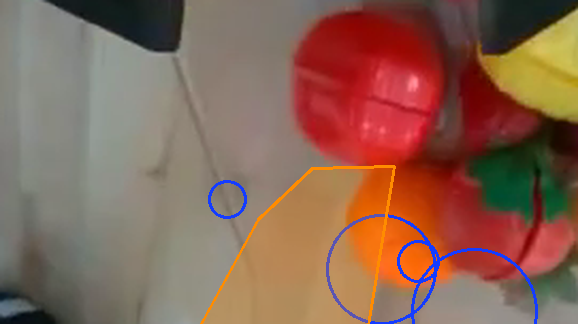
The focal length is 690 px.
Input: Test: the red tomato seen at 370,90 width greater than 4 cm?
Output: yes
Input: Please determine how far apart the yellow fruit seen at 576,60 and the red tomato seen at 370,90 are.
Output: 6.6 cm
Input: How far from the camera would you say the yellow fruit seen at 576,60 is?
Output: 20.9 cm
